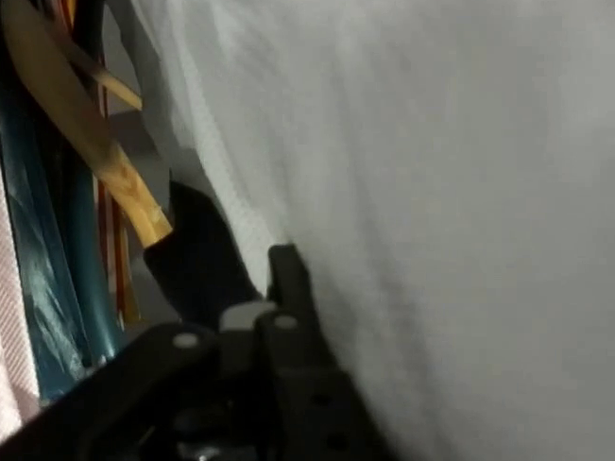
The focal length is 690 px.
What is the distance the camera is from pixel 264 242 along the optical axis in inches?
6.70

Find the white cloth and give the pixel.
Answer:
(492, 148)

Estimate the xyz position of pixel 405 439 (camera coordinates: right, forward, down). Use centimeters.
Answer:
(1.3, 10.3, 3.0)

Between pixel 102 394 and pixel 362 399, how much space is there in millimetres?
38

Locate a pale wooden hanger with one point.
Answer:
(67,101)

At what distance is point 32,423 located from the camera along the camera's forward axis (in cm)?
9.6

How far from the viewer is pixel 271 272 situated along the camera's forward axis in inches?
6.11

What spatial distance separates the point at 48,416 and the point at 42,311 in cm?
24.8

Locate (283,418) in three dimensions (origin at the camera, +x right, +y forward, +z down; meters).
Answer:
(-0.003, 0.095, 0.025)

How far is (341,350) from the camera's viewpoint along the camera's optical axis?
4.78 inches

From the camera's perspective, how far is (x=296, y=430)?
9.2cm

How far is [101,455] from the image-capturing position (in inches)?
3.64

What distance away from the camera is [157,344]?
116mm

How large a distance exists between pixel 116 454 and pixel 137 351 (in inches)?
0.87

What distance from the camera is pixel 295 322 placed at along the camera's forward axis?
0.421 ft
